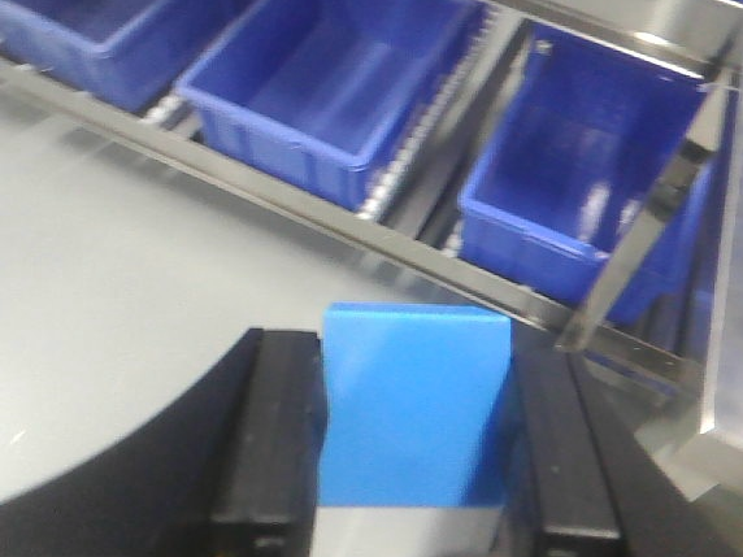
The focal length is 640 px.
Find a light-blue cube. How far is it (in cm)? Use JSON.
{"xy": [412, 421], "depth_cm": 12.0}
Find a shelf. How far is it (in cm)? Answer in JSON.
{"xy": [274, 187], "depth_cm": 113.7}
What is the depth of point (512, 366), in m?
0.11
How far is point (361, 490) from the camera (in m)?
0.12
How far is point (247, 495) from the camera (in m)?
0.08
